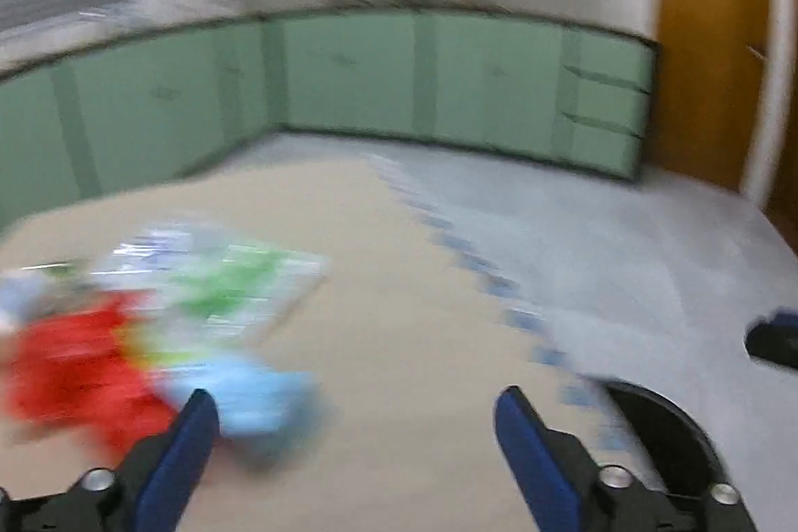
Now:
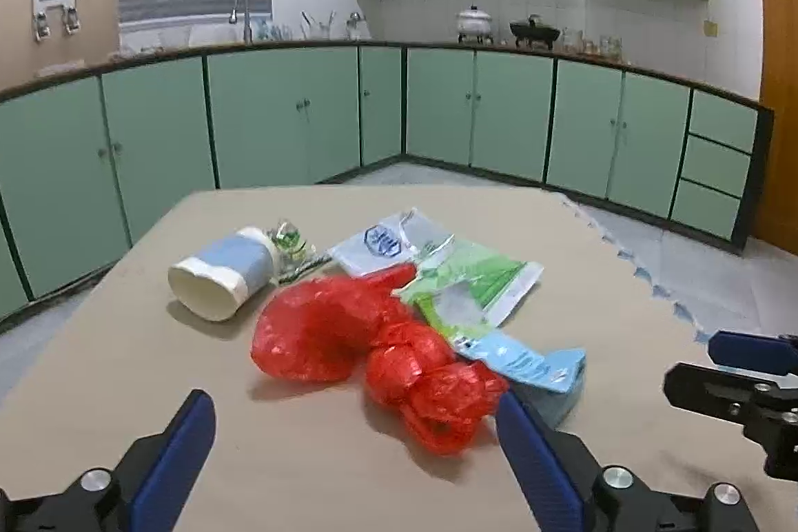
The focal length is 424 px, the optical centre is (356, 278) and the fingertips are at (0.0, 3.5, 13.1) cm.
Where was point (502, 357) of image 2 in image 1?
[227, 386]
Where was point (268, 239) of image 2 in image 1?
[42, 274]
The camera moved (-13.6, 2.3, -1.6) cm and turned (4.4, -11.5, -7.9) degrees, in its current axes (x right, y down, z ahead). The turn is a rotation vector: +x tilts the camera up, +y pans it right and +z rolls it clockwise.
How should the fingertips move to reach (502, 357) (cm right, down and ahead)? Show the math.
Same point in image 1: (227, 386)
Lens distortion: too large to triangulate
Depth by eye ~ 25.0 cm
Right of the camera ~ 9.1 cm
Down from the camera ~ 5.0 cm
Offset = (right, down, depth) - fingertips = (9.1, 5.0, 25.0) - (0.0, 3.5, 13.1) = (9.1, 1.5, 11.9) cm
If I closed now, would that point be between the fingertips? no
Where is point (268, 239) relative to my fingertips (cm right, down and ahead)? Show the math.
Same point in image 1: (42, 274)
Lens distortion: too large to triangulate
Depth by eye ~ 34.9 cm
Right of the camera ~ -7.4 cm
Down from the camera ~ -3.2 cm
Offset = (right, down, depth) - fingertips = (-7.4, -3.2, 34.9) - (0.0, 3.5, 13.1) = (-7.4, -6.7, 21.8) cm
If I closed now, would that point be between the fingertips? no
